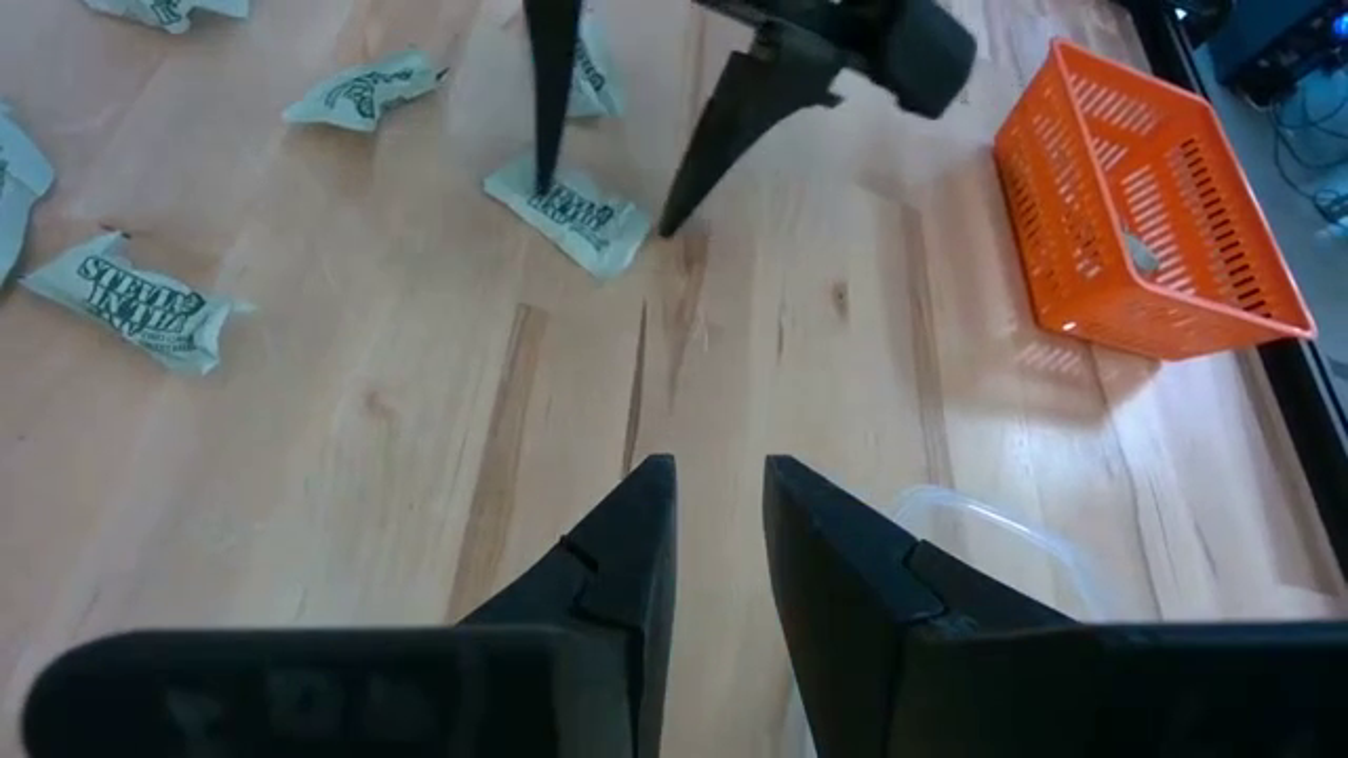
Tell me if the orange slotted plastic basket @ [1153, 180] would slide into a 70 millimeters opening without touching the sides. No
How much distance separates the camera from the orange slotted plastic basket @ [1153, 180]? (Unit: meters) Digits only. 0.380
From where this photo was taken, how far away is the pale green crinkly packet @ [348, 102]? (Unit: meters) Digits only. 0.232
